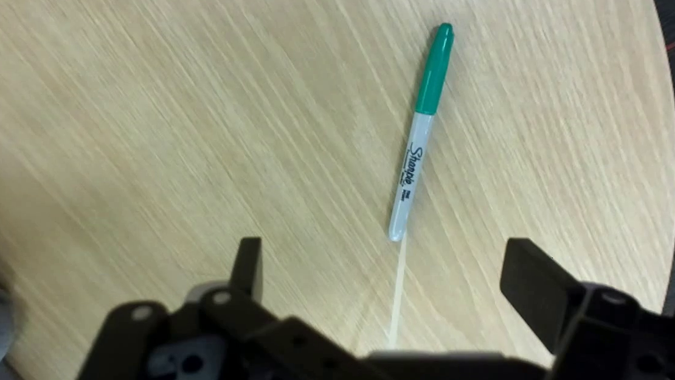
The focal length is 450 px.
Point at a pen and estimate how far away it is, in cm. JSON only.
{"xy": [430, 91], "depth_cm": 26.2}
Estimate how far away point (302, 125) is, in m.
0.278
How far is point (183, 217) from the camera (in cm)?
30.0
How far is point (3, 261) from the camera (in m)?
0.310
